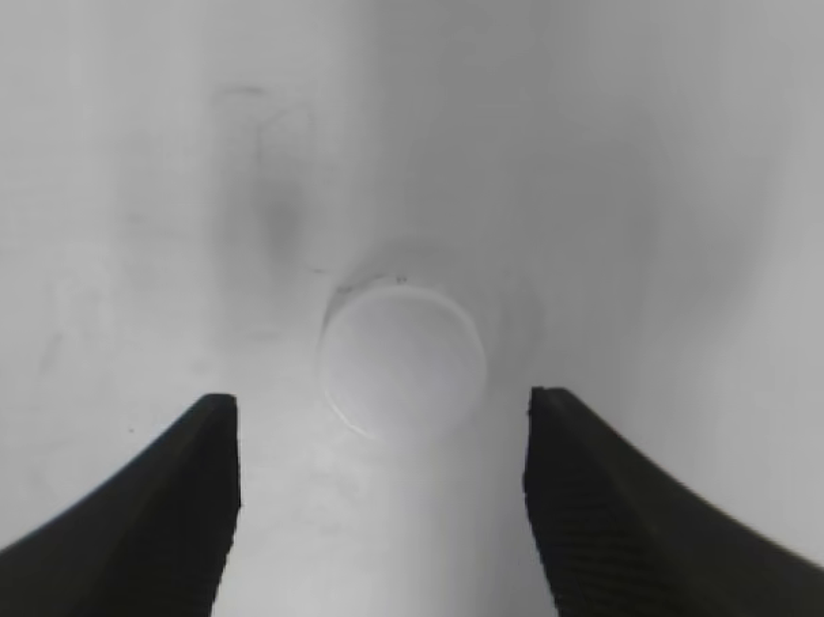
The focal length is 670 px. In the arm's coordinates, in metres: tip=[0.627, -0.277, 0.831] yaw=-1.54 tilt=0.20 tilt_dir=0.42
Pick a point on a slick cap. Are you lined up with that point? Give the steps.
Slick cap: pixel (403, 360)
Where the gripper would land: (394, 367)
Gap right in the image: about 0.002 m
Gap up in the image: about 0.001 m
Image right, in the arm's axes = (cos(yaw), sin(yaw)) = (cos(-1.54), sin(-1.54)) = (0.031, -1.000)
Image up, in the arm's axes = (-sin(yaw), cos(yaw)) = (1.000, 0.031)
Move = gap right * image right + gap up * image up = 0.002 * (0.031, -1.000) + 0.001 * (1.000, 0.031) = (0.001, -0.002) m
Goal = tip + move = (0.627, -0.277) + (0.001, -0.002) = (0.628, -0.279) m
Distance to move = sqrt(0.001^2 + (-0.002)^2) = 0.002 m
Lined up (within 0.02 m)? 0.002 < 0.02, so yes
